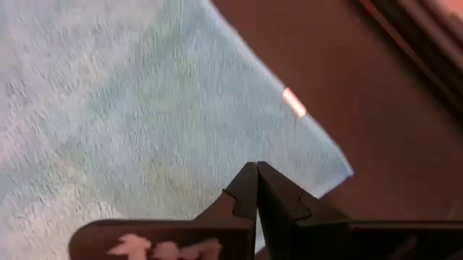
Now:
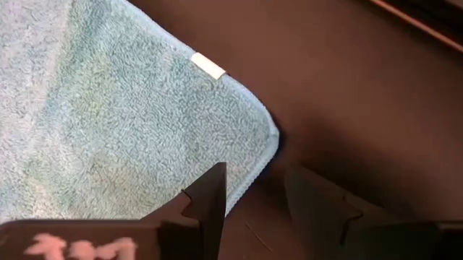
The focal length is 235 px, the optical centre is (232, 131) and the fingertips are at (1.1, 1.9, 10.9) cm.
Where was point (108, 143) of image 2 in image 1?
[175, 144]
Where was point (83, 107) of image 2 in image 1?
[152, 103]
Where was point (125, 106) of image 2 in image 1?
[202, 113]
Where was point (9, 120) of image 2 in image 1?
[48, 92]
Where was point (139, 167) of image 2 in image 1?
[206, 174]
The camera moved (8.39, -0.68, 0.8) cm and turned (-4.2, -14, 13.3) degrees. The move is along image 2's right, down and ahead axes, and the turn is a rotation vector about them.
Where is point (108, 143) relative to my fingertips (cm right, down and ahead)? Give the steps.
Match in image 1: (175, 144)
Lens distortion: small
Without the rotation = (175, 144) rotated by (4.2, 14, -13.3) degrees = (235, 133)
Shift in x = 235 - 108 = 127 px
Pixels from centre = 235 - 232 = 3 px
Depth = (focal length × move right - pixels from centre × move ahead) / shift = (235 × 8.39 - 3 × 0.8) / 127 = (1971.65 - 2.4) / 127 = 1969.25 / 127 = 15.5 cm
Right of the camera = (x - centre x) × depth / focal length = (108 - 232) × 15.5 / 235 = -8.2 cm
Down from the camera = (y - centre y) × depth / focal length = (143 - 131) × 15.5 / 235 = 0.8 cm
From the fingertips = (right, down, depth) - fingertips = (-8.2, 0.8, 15.5) - (1.1, 1.9, 10.9) = (-9.3, -1.1, 4.6) cm
Is that point where the fingertips would close? no
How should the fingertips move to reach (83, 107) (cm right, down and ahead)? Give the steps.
Match in image 1: (152, 103)
Lens distortion: small
Without the rotation = (152, 103) rotated by (4.2, 14, -13.3) degrees = (205, 99)
Shift in x = 205 - 83 = 122 px
Pixels from centre = 205 - 232 = -27 px
Depth = (focal length × move right - pixels from centre × move ahead) / shift = (235 × 8.39 - (-27) × 0.8) / 122 = (1971.65 - (-21.6)) / 122 = 1993.25 / 122 = 16.3 cm
Right of the camera = (x - centre x) × depth / focal length = (83 - 232) × 16.3 / 235 = -10.3 cm
Down from the camera = (y - centre y) × depth / focal length = (107 - 131) × 16.3 / 235 = -1.7 cm
From the fingertips = (right, down, depth) - fingertips = (-10.3, -1.7, 16.3) - (1.1, 1.9, 10.9) = (-11.4, -3.6, 5.4) cm
Is that point where the fingertips would close? no
